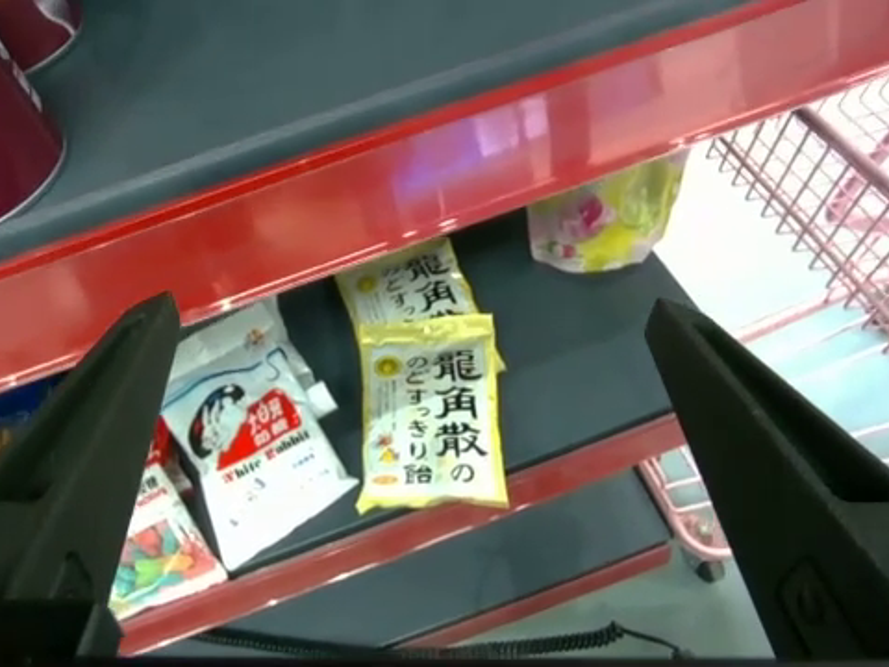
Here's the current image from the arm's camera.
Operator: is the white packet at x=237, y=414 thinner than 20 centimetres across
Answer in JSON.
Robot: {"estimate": true}
